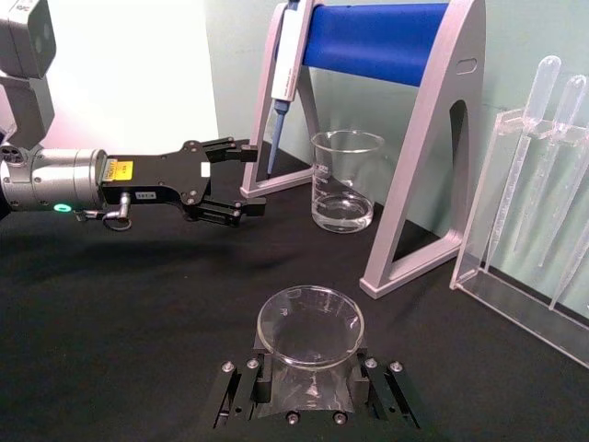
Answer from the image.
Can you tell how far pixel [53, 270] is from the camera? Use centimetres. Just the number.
41.9

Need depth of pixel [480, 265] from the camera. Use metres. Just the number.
0.413

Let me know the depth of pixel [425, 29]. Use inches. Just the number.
12.3

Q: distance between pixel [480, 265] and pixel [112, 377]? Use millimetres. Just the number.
390

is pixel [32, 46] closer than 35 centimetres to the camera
yes

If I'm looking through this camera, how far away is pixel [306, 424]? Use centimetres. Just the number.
10.0

